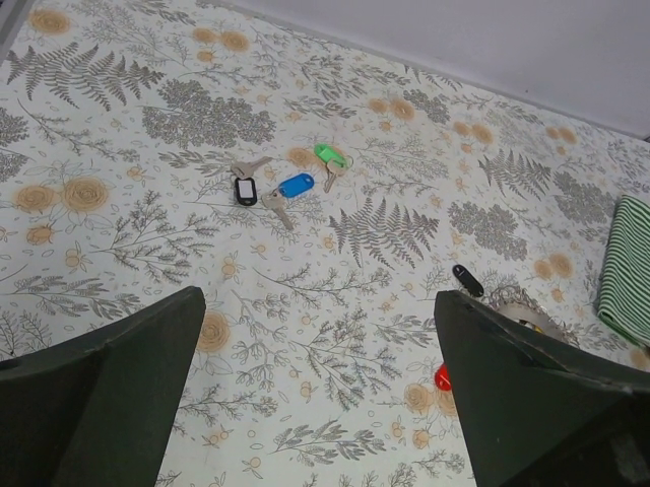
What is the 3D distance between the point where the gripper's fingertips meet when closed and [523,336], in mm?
74

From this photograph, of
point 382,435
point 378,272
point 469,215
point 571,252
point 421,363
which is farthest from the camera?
point 571,252

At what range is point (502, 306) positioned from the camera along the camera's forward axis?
0.50 metres

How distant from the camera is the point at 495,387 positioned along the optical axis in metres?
0.10

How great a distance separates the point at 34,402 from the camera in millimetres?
64

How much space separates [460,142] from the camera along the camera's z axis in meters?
0.61

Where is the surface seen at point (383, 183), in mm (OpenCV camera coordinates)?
(74, -86, 520)

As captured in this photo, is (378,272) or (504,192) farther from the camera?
(504,192)

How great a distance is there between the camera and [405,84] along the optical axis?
0.63 m

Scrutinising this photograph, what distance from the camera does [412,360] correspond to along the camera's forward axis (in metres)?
0.42

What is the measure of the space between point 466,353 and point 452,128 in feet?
1.86

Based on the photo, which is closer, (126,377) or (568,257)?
(126,377)

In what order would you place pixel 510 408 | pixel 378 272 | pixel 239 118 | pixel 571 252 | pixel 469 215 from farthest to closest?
pixel 571 252 → pixel 469 215 → pixel 239 118 → pixel 378 272 → pixel 510 408

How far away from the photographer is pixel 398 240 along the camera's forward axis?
0.49 meters

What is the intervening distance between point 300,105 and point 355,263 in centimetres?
23.6

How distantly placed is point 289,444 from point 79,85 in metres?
0.44

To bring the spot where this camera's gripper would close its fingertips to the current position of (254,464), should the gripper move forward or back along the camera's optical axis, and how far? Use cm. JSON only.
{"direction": "forward", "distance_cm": 18.2}

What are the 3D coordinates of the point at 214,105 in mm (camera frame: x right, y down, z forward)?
(-138, -176, 482)

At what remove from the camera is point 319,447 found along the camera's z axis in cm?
35.5

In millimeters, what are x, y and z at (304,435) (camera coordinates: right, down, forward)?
(-21, 169, 355)

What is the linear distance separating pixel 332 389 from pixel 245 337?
0.322ft

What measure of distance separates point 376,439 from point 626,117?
85.0 centimetres

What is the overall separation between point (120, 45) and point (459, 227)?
1.592ft

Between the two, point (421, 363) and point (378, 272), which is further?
point (378, 272)

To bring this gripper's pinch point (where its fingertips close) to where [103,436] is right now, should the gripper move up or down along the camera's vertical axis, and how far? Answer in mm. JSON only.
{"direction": "down", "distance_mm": 22}

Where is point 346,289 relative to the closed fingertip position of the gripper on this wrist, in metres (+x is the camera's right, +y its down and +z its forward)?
(0.025, 0.026, 0.284)

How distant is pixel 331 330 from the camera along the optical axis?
40.7 cm
